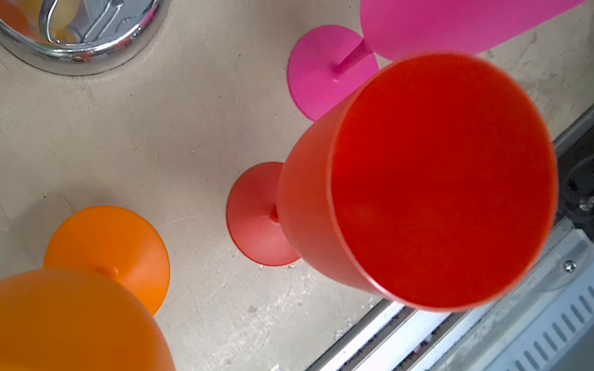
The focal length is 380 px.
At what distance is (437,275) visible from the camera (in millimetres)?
170

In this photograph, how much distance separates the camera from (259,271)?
29.0cm

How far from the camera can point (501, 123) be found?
17.2cm

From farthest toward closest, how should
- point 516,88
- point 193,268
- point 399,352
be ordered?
point 399,352
point 193,268
point 516,88

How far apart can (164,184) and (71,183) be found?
6.8 centimetres

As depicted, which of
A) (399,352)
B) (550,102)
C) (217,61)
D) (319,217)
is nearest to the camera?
(319,217)

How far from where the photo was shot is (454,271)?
0.17 m

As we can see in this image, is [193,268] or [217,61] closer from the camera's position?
[193,268]

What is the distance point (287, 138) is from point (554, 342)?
272mm

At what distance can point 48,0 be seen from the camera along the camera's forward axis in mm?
237

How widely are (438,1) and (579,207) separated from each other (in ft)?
0.91

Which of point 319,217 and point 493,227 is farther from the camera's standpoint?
point 493,227

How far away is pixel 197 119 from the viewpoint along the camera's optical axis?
11.25 inches

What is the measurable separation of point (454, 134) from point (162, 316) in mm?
203

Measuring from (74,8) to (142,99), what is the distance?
0.07m

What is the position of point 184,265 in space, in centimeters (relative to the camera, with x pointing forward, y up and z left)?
(26.8, -5.5, 8.3)

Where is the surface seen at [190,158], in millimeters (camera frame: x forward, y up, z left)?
(280, 20, 81)

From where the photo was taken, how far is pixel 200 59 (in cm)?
29.3

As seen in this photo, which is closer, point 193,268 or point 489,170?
point 489,170

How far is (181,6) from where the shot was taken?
0.29 meters

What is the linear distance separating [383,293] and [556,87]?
0.34 m

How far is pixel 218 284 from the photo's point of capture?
277mm

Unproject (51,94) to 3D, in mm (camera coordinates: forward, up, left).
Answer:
(245, 65, 176)
